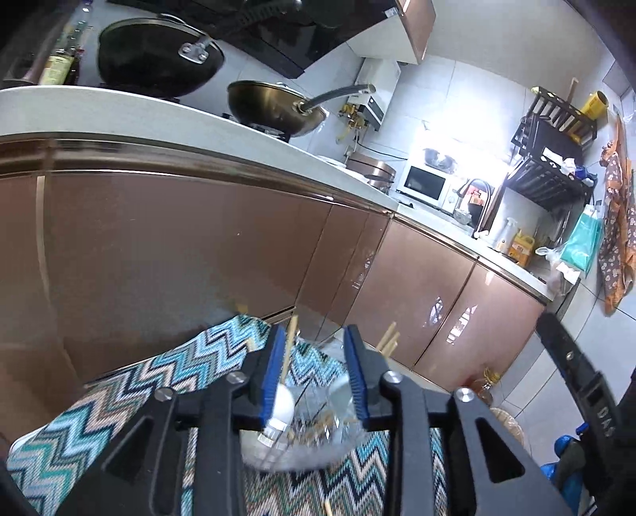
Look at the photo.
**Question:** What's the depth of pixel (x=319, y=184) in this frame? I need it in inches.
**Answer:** About 19.4 in.

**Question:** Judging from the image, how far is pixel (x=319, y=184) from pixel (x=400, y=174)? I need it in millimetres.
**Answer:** Approximately 1302 mm.

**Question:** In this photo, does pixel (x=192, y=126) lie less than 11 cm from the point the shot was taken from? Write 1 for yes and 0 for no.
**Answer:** 0

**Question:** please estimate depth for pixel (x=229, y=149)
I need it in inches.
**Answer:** It's 10.9 in away.

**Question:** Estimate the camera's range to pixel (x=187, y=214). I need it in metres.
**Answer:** 0.281 m, roughly.

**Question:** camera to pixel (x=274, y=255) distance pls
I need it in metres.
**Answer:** That's 0.491 m.

